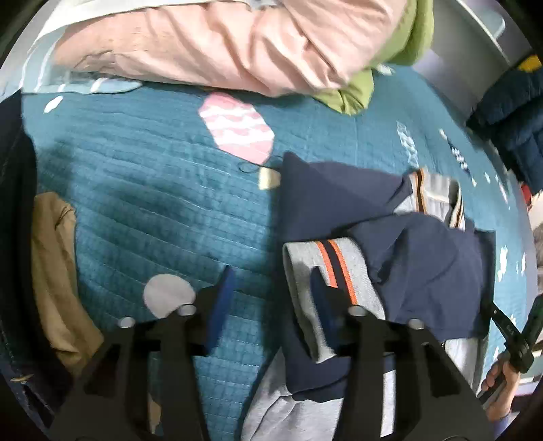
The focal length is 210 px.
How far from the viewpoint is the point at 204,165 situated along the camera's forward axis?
0.573 ft

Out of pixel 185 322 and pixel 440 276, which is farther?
pixel 440 276

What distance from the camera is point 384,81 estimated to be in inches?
13.91

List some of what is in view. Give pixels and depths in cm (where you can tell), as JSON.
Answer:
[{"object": "dark quilted jacket", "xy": [509, 105]}, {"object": "tan garment", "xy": [58, 271]}, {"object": "teal quilt", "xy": [153, 204], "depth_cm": 15.2}, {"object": "navy sweater", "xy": [424, 265], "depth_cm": 17.5}]

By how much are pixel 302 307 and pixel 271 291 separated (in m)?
0.042

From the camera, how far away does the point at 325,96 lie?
24.0 cm

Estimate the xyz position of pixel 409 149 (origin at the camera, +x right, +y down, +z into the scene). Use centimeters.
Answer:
(22.5, -11.4, 27.2)

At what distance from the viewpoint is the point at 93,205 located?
13.7 centimetres

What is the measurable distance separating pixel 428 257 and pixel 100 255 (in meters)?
0.319

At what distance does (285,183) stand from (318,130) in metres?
0.102

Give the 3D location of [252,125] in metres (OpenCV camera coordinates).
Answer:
(-0.020, -0.098, 0.203)

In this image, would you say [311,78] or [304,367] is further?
[311,78]

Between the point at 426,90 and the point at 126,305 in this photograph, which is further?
the point at 426,90

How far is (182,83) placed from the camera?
0.602ft

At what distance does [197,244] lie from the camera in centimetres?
15.2

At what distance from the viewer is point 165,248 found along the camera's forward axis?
144 millimetres

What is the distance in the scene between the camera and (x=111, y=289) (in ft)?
0.397

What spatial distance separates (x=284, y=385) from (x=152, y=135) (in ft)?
0.839
